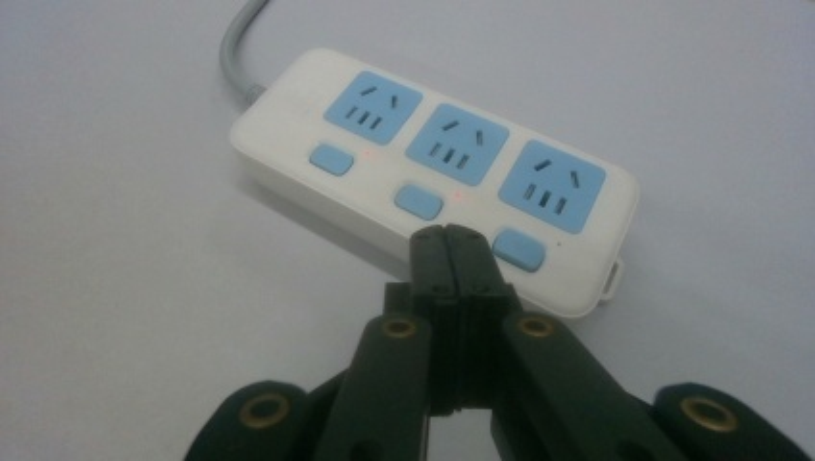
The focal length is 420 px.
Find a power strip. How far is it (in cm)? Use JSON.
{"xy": [396, 160], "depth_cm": 17.1}
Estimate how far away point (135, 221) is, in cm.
19.5
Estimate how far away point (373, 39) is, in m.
0.244
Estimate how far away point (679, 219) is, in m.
0.188
